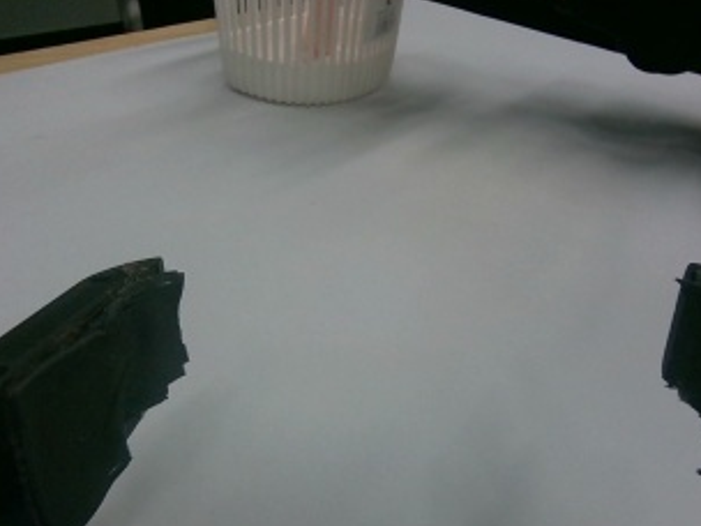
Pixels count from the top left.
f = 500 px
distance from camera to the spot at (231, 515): 5.8 inches.
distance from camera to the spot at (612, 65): 20.3 inches.
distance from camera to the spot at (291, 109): 14.4 inches.
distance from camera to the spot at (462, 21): 23.4 inches.
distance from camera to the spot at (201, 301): 8.4 inches.
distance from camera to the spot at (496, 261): 9.7 inches.
